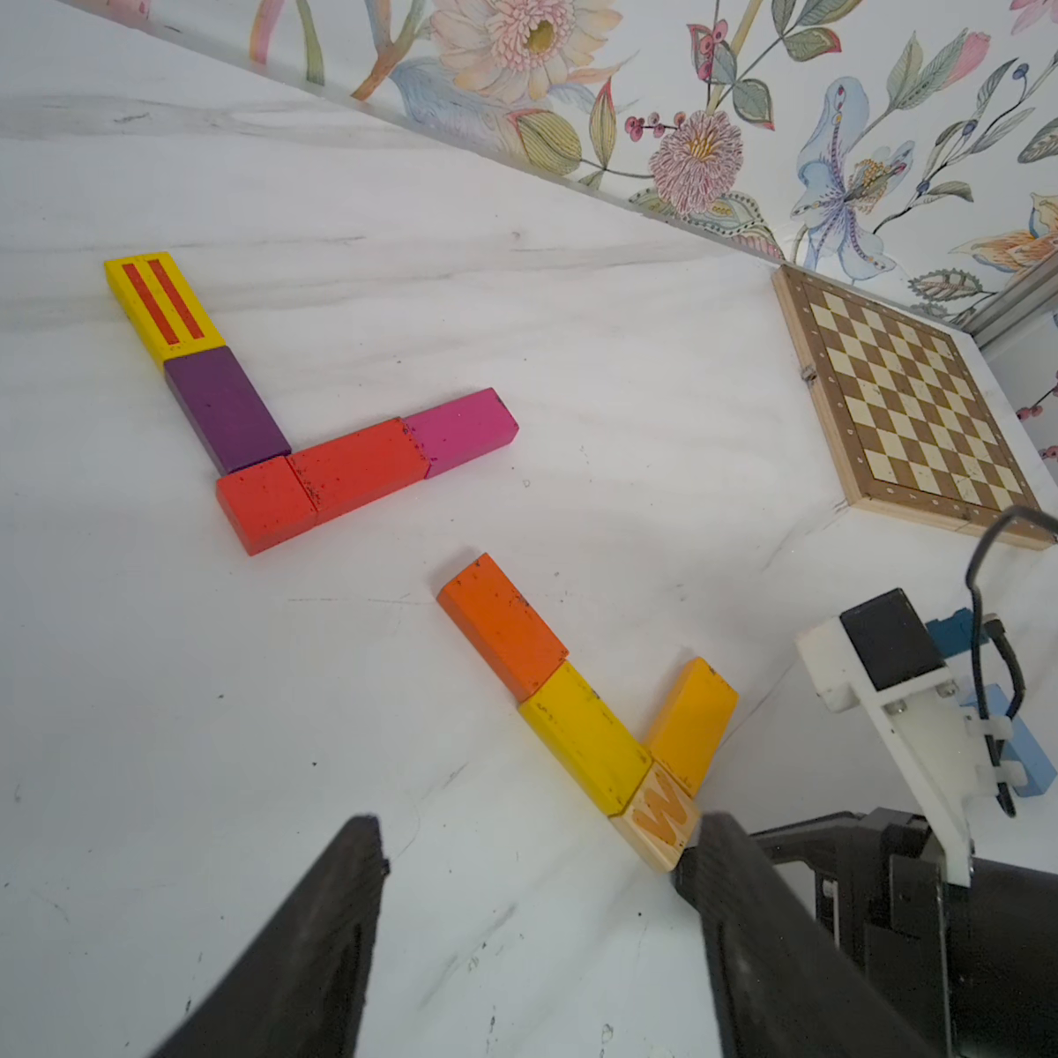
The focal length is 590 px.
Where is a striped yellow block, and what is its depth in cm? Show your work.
Pixel: (153, 292)
Edges: (133, 324), (190, 287)
Apparent span = √((190 − 133)² + (324 − 287)²) = 68 px
Actual span ≈ 3.0 cm
Distance from the camera = focal length × actual span ÷ apparent span = 590 × 3.0 ÷ 68 = 26.0 cm
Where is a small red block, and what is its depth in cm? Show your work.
Pixel: (264, 501)
Edges: (248, 467), (284, 539)
Apparent span = √((284 − 248)² + (539 − 467)²) = 80 px
Actual span ≈ 3.3 cm
Distance from the camera = focal length × actual span ÷ apparent span = 590 × 3.3 ÷ 80 = 24.3 cm
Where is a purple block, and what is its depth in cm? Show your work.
Pixel: (218, 398)
Edges: (193, 353), (257, 463)
Apparent span = √((257 − 193)² + (463 − 353)²) = 127 px
Actual span ≈ 5.8 cm
Distance from the camera = focal length × actual span ÷ apparent span = 590 × 5.8 ÷ 127 = 26.9 cm
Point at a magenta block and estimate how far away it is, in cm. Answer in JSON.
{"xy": [465, 428], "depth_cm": 31.1}
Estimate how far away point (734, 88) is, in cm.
50.2
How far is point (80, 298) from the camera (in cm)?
27.2
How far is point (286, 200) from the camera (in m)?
0.35
